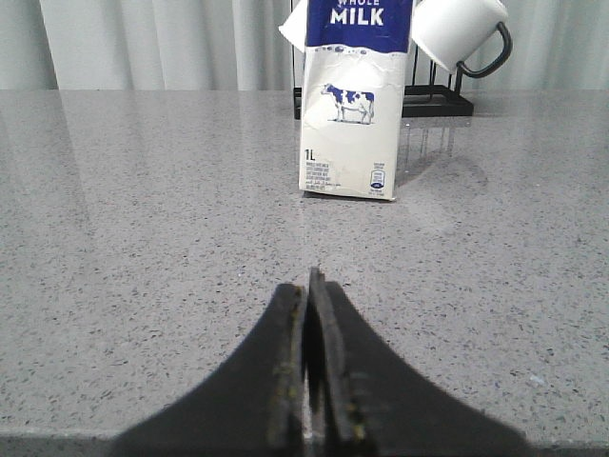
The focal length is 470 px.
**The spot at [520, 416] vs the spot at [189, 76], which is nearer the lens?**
the spot at [520, 416]

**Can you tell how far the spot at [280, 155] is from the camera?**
46.7 cm

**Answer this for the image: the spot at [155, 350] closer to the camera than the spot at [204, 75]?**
yes

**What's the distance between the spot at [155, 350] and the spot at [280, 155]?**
27.8 cm

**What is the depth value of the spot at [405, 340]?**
22.4 cm

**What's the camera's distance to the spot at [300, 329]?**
9.5 cm

